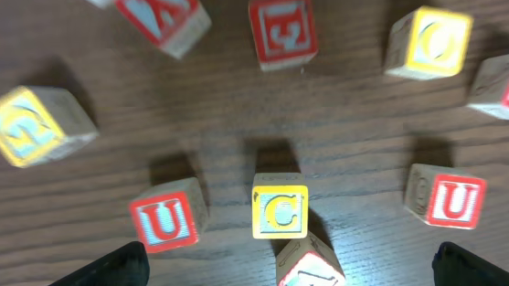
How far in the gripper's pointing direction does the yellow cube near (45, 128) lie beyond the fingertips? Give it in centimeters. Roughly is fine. 6
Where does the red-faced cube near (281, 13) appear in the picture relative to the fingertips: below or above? Above
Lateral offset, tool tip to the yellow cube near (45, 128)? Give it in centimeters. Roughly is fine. 12 left
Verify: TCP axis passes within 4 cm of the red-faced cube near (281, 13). No
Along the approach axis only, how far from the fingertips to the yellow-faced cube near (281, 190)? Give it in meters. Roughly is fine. 0.06
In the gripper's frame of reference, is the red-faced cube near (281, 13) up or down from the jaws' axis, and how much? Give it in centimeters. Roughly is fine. 7 up
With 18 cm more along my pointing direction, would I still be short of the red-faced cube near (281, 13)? No
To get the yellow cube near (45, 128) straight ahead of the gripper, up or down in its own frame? up
